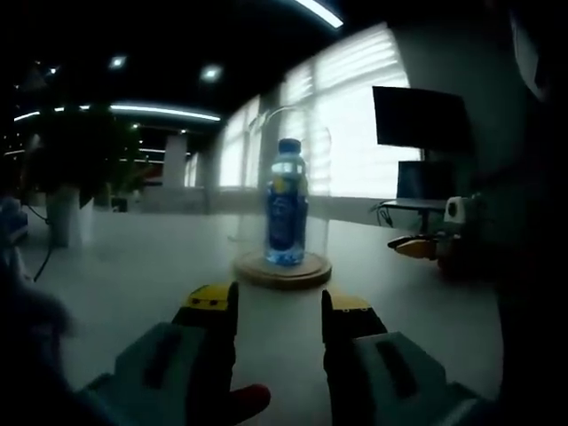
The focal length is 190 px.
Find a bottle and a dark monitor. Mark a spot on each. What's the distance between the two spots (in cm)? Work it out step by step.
Bottle: at (287, 197), depth ≈ 29.3 cm
Dark monitor: at (414, 117), depth ≈ 76.7 cm
Gap across the image ≈ 83.2 cm
Depth gap = 76.7 - 29.3 = 47.4 cm
Distance = √(gap across the image² + depth gap²) = √(83.2² + 47.4²) = 95.8 cm
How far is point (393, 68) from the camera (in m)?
1.141
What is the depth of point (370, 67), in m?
1.333
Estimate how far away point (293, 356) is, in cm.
12.0
